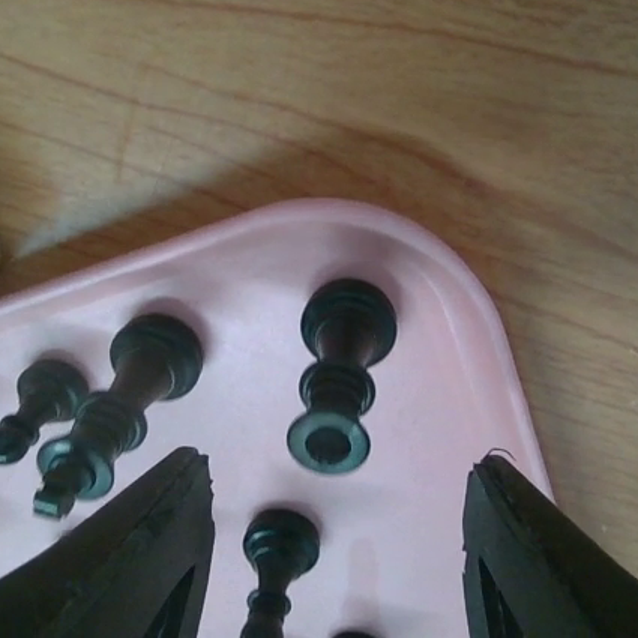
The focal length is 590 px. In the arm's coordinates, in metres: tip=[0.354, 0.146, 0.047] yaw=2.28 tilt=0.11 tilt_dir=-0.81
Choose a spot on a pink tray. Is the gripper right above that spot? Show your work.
Pink tray: pixel (237, 278)
Spot straight below the gripper: (362, 368)
Error right in the picture ~ -0.025 m
Error up in the picture ~ 0.020 m
Picture right, in the arm's axes = (cos(yaw), sin(yaw)) = (cos(2.28), sin(2.28)) = (-0.651, 0.759)
Picture up, in the arm's axes = (-sin(yaw), cos(yaw)) = (-0.759, -0.651)
Move = error right * picture right + error up * picture up = -0.025 * (-0.651, 0.759) + 0.020 * (-0.759, -0.651) = (0.001, -0.032) m
Goal = tip + move = (0.354, 0.146) + (0.001, -0.032) = (0.355, 0.114) m
Distance to move = sqrt(0.001**2 + (-0.032)**2) = 0.032 m
Lined up (within 0.02 m)? 0.032 >= 0.02, so no
